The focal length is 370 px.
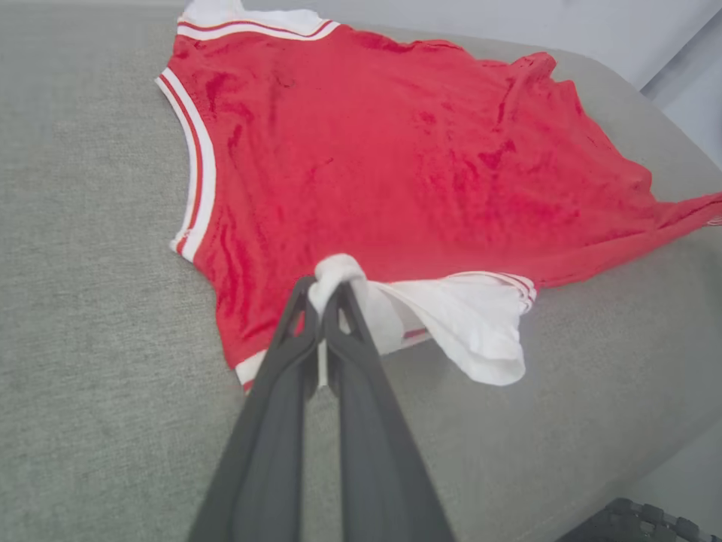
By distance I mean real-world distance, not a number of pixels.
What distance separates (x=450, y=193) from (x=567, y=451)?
0.184 metres

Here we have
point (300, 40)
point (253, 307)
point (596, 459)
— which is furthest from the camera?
point (300, 40)

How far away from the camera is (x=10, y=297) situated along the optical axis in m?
0.164

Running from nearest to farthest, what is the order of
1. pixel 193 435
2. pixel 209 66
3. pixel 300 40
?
1. pixel 193 435
2. pixel 209 66
3. pixel 300 40

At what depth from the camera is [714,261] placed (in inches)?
14.60

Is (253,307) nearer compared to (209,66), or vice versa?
(253,307)

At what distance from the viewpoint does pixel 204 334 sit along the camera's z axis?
18.6 cm

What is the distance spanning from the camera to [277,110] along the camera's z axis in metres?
0.276

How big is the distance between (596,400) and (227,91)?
0.341 m

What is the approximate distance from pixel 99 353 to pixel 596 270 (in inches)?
13.03

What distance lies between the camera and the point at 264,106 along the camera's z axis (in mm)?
266

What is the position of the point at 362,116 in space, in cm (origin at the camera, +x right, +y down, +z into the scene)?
(0.2, -12.9, 30.3)

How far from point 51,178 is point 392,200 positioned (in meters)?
0.211

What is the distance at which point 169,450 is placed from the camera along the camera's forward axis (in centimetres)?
16.2

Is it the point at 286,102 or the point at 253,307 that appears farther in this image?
the point at 286,102

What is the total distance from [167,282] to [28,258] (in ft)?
0.226

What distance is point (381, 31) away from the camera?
0.416 meters

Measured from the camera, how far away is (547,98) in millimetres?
411

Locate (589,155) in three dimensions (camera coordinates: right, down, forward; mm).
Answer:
(221, -112, 363)

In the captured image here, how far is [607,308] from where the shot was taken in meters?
0.290

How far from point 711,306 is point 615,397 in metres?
0.171

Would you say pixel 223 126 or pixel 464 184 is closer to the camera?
pixel 223 126

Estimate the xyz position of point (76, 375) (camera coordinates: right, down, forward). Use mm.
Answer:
(-130, 48, 160)
